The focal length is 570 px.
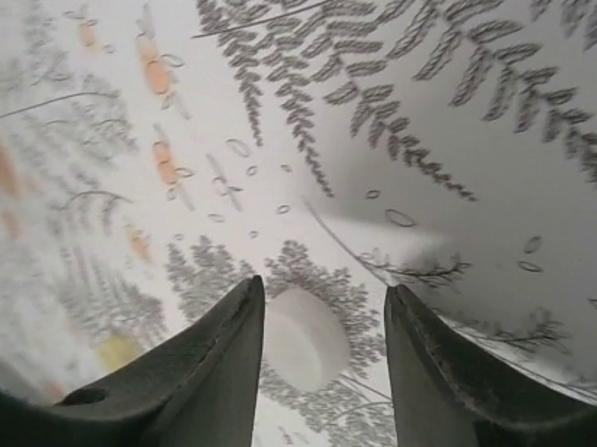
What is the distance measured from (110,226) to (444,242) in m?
0.186

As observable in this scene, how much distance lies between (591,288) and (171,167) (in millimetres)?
148

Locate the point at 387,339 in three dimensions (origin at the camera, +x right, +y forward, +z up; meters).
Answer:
(0.021, 0.136, -0.028)

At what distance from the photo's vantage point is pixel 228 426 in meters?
0.098

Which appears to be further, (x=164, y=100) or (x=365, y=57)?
(x=164, y=100)

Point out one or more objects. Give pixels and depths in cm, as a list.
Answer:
- white cap (302, 336): 18.6 cm

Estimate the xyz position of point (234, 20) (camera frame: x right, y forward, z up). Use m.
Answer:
(-0.017, 0.153, 0.054)

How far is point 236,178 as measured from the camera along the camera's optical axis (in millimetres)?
184

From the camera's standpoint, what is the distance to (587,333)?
4.59 inches

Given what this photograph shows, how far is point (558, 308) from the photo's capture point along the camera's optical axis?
0.119m

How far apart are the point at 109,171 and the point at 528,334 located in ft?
0.611

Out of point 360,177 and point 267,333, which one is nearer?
point 360,177

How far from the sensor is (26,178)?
331mm

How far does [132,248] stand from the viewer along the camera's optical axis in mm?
267

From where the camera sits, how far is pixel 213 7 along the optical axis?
0.512ft

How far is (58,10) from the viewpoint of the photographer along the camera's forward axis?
21.9cm

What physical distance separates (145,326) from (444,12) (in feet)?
0.784

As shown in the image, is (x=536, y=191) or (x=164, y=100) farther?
(x=164, y=100)
